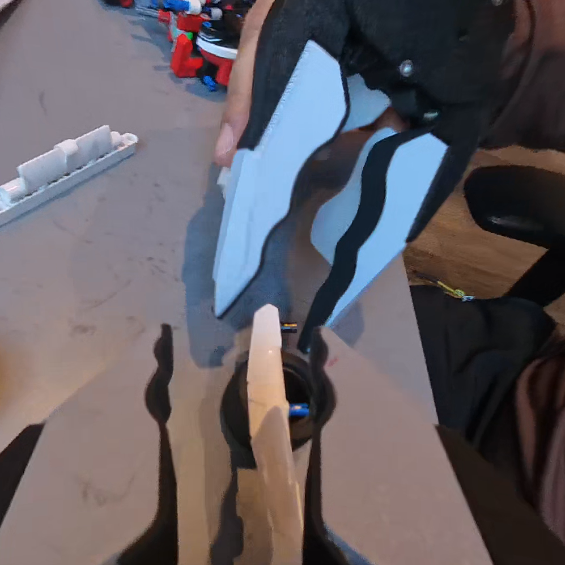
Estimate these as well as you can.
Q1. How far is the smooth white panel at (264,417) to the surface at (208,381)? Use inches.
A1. About 1.7 in.

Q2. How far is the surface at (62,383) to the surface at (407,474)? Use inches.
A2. About 5.7 in.

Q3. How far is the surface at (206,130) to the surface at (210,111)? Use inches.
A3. About 0.8 in.

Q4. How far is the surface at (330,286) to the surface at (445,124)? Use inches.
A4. About 3.0 in.

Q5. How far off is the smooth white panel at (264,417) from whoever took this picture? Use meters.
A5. About 0.168 m.

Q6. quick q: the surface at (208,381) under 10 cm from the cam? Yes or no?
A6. No.

